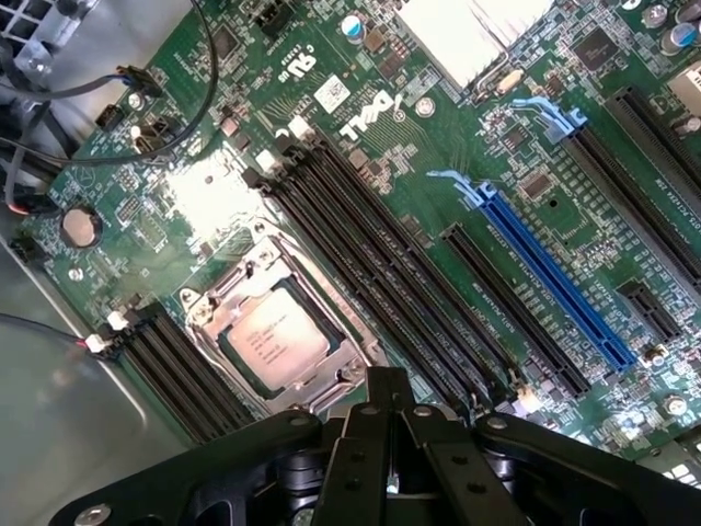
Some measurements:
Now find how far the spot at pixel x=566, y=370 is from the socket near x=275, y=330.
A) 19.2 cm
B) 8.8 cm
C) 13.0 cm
C) 13.0 cm

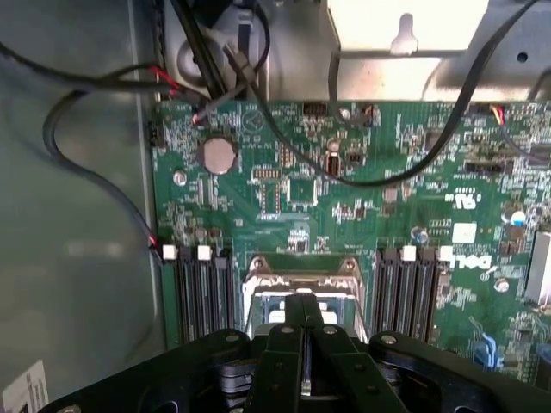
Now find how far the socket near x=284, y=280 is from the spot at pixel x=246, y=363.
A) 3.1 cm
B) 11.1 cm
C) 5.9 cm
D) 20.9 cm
B) 11.1 cm

